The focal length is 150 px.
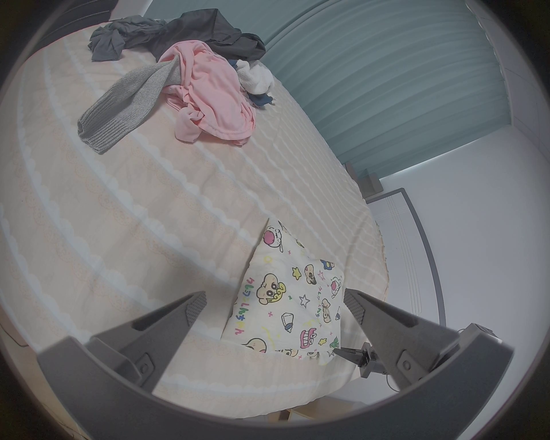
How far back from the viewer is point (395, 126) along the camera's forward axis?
1.002 m

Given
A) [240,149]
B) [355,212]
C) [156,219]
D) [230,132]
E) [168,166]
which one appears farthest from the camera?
[355,212]

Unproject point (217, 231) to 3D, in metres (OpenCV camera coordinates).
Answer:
(-0.087, 0.018, 0.217)

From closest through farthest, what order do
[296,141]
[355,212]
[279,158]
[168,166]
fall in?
[168,166], [279,158], [296,141], [355,212]

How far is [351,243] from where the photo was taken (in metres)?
0.652

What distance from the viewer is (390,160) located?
4.218 feet

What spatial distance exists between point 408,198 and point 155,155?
5.513 ft

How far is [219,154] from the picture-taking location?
0.262 metres

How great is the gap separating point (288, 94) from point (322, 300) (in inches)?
45.60

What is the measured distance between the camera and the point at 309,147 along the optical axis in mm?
685

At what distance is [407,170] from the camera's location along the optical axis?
4.063 feet

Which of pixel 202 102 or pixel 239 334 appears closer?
pixel 239 334

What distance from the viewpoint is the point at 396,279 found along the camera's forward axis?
0.808 metres

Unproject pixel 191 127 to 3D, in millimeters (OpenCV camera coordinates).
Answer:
(-132, -147, 193)

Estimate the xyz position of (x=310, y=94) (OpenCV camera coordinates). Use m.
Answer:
(0.310, -1.094, 1.037)

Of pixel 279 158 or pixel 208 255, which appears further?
pixel 279 158

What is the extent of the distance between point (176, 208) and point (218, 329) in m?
0.174

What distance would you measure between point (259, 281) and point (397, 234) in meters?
1.292

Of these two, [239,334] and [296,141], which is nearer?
[239,334]

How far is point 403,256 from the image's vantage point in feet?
2.815

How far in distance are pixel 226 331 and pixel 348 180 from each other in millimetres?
1230

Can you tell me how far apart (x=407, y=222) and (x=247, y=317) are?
54.96 inches

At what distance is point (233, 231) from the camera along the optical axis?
23.7 cm
